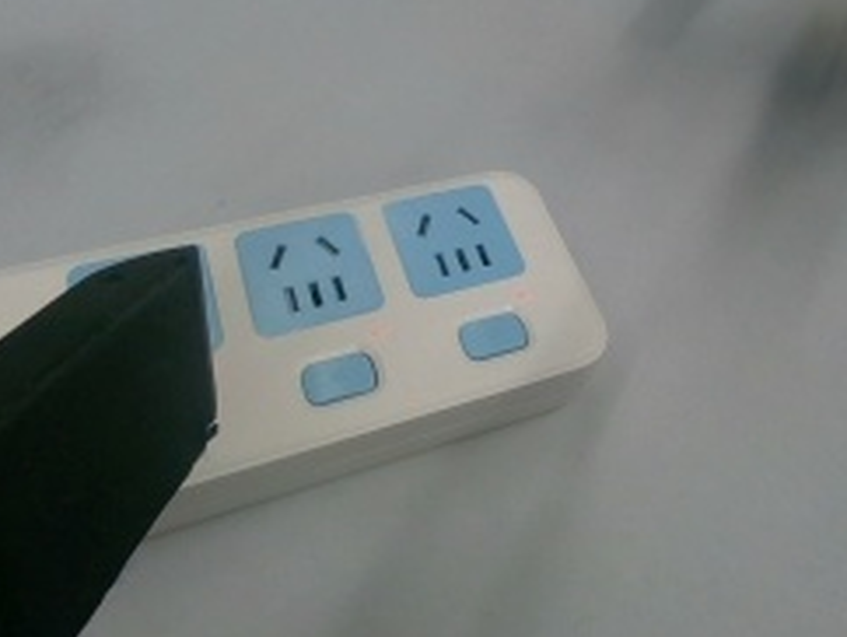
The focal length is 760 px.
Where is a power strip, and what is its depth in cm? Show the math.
Location: (407, 323)
Edges: (234, 224), (290, 488)
Span in pixels = √((290 - 234)² + (488 - 224)²) = 270 px
True span ≈ 7.3 cm
Distance = focal length × true span / span in pixels = 760 × 7.3 / 270 = 20.5 cm
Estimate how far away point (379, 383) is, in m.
0.19
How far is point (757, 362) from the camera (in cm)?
24.5
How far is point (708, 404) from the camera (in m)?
0.23
